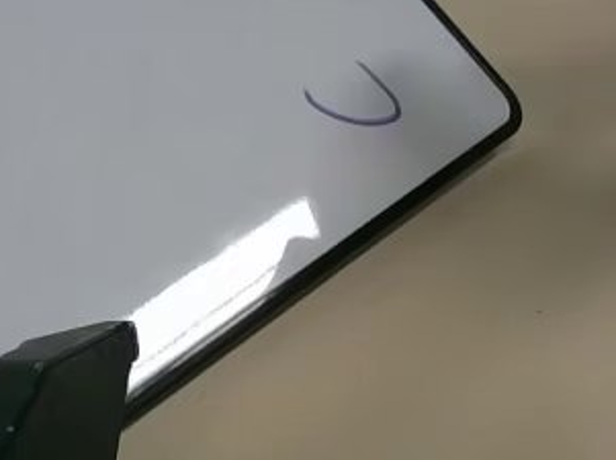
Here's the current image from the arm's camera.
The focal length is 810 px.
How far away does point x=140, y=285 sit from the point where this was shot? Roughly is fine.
~0.20m.
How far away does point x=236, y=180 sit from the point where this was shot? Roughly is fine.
~0.22m.
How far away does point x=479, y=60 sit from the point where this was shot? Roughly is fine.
~0.29m.
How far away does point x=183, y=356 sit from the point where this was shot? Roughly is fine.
~0.19m.
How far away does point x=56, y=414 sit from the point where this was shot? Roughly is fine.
~0.08m.
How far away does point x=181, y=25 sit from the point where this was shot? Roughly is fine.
~0.24m.
